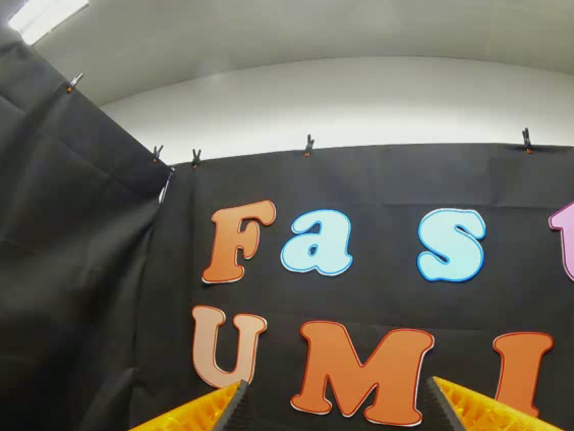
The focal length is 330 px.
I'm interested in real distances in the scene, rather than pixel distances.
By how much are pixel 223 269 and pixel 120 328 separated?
0.461 m

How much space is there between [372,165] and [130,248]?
952 millimetres

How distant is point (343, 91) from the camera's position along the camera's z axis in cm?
222.7

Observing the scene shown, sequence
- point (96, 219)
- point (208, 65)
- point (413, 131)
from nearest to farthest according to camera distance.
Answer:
point (96, 219)
point (413, 131)
point (208, 65)

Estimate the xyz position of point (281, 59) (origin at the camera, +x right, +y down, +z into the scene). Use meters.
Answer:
(-0.095, -1.488, 2.504)

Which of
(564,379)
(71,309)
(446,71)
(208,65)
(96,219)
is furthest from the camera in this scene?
(208,65)

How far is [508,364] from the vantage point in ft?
1.910

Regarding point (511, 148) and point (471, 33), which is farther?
point (471, 33)

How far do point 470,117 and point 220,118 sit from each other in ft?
5.779

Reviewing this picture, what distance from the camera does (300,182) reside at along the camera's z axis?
3.820ft

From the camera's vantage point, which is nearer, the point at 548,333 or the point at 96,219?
the point at 548,333

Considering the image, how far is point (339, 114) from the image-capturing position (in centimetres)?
209.8

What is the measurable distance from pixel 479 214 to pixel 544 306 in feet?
1.180

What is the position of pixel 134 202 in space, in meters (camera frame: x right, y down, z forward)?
(-0.626, -0.074, 1.270)

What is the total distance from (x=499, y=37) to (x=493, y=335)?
2536 mm

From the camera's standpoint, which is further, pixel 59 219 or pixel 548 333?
pixel 59 219

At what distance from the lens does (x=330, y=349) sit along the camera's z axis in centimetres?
77.9

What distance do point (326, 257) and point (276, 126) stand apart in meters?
1.486

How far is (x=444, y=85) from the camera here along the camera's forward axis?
2.055 m

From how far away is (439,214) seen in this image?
2.947 feet

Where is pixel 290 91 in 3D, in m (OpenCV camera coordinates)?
(-0.002, -1.075, 2.363)

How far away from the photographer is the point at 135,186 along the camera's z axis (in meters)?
1.273

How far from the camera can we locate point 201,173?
1411 millimetres
